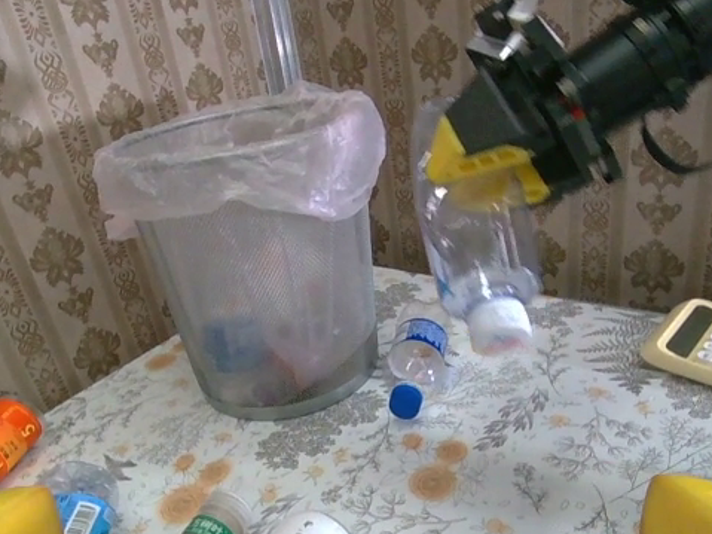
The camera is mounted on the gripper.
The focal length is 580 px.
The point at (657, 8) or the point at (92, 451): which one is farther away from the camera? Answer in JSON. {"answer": "point at (92, 451)"}
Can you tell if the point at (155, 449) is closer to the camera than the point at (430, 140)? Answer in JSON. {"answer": false}
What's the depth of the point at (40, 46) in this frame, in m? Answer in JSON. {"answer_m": 0.64}
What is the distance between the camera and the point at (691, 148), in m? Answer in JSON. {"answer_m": 0.65}
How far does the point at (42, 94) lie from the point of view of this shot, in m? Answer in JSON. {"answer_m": 0.64}
